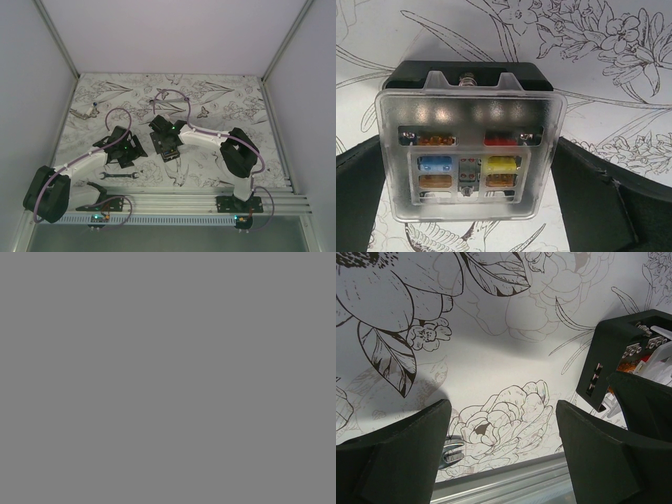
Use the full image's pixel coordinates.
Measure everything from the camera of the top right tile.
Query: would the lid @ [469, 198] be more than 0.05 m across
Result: yes
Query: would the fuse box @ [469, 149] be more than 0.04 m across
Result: yes
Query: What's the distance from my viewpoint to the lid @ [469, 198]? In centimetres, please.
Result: The camera is 15.4 cm from the lid @ [469, 198].
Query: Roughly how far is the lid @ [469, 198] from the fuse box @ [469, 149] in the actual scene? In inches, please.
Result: 1.3 in
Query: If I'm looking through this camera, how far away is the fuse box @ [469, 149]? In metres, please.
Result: Maybe 0.138 m.
